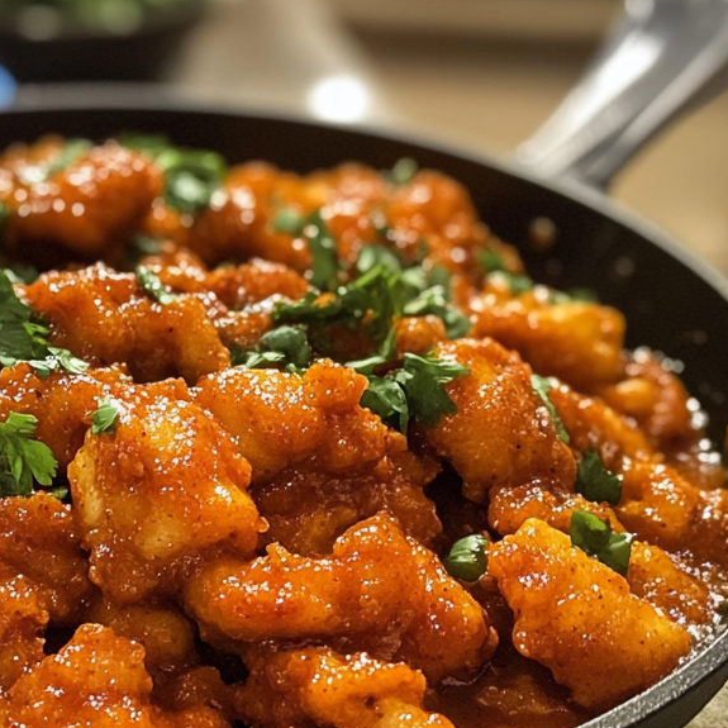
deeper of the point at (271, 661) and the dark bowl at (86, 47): The dark bowl at (86, 47)
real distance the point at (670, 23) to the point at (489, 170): 10.7 cm
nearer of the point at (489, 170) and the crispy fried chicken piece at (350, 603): The crispy fried chicken piece at (350, 603)
